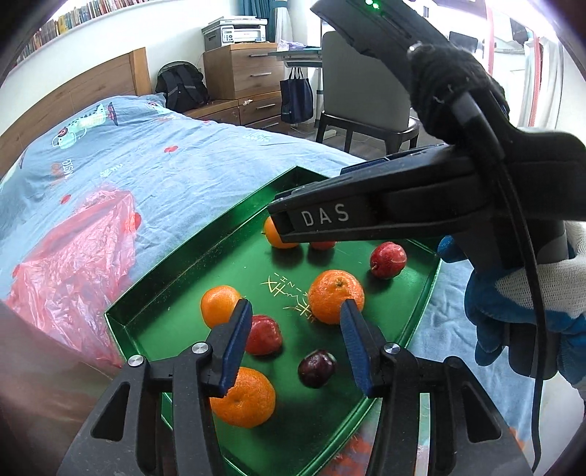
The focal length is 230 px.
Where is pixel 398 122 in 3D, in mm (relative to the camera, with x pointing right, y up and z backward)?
(438, 520, -760)

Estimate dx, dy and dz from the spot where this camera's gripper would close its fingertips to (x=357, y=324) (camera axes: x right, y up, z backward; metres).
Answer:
(0.029, 0.000, 0.036)

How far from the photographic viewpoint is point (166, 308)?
0.630 feet

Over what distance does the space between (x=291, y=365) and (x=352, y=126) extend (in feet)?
3.191

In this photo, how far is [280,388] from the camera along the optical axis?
0.487 ft

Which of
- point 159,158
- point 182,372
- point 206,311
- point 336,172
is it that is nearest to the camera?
point 182,372

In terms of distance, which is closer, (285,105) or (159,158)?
(159,158)

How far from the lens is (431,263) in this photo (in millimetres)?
222

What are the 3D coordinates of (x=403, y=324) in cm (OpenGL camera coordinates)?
(10.0, -7.0, -17.9)

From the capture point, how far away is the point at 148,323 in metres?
0.180

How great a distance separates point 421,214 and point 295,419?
0.531ft

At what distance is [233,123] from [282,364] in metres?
1.558

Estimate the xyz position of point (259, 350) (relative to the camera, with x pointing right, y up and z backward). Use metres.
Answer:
(-0.025, -0.075, -0.150)

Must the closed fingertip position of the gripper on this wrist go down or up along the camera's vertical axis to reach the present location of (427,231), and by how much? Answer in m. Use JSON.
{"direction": "up", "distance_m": 0.039}

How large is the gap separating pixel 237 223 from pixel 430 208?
0.234 meters

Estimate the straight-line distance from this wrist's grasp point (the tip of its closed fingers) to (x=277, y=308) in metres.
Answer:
0.069

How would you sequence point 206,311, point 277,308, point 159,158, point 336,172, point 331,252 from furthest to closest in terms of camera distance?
point 159,158 > point 336,172 > point 331,252 > point 277,308 > point 206,311

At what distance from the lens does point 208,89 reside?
1313mm

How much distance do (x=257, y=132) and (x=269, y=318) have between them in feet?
1.674

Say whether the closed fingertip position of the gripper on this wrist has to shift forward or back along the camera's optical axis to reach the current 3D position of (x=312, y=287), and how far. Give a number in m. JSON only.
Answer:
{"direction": "forward", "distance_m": 0.046}

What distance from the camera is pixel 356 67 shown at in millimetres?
658

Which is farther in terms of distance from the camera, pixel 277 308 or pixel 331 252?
pixel 331 252

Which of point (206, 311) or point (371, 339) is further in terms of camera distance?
point (206, 311)

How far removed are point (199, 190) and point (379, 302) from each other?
0.970 ft

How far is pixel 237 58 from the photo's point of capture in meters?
1.039

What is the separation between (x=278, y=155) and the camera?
1.291ft

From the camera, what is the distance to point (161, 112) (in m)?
0.845
